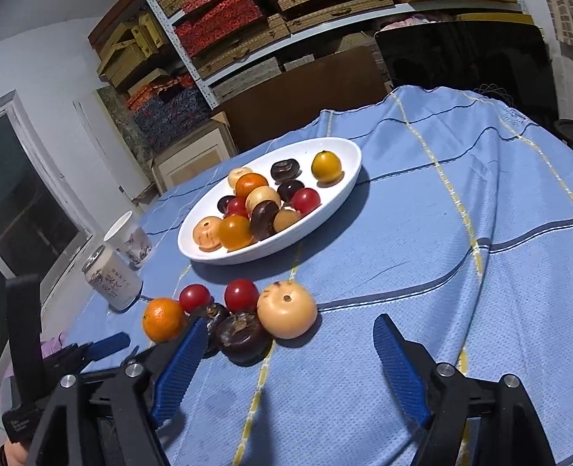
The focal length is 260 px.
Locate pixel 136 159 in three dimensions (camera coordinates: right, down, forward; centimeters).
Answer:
(-100.1, -50.4, 145.8)

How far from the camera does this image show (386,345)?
9.6 centimetres

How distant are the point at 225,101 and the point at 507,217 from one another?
137.6cm

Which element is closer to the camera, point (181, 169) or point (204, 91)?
point (204, 91)

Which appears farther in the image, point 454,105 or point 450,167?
point 454,105

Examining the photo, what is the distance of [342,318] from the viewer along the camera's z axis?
168 millimetres

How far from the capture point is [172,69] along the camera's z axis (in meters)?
1.489

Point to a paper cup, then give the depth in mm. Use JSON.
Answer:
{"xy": [130, 238], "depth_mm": 372}

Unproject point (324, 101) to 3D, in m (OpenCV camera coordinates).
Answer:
(0.179, -0.646, 1.126)

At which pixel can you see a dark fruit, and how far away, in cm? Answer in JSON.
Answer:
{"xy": [242, 335], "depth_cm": 16.7}

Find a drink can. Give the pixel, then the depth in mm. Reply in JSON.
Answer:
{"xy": [113, 279], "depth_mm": 296}

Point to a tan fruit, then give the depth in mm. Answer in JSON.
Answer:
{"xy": [287, 309], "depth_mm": 159}

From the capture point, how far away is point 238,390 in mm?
155

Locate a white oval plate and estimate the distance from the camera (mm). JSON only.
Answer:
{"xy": [337, 193], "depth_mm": 220}

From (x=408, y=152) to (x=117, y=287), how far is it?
43.9cm

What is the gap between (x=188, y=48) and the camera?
0.991 meters

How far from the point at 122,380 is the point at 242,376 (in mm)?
119

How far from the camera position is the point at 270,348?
17.2 centimetres

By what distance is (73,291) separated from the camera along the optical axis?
3.240 feet

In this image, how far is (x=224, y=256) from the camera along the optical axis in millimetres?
224

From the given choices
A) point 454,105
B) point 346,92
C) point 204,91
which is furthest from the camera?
point 204,91

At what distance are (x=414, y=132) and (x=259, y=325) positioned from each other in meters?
0.347
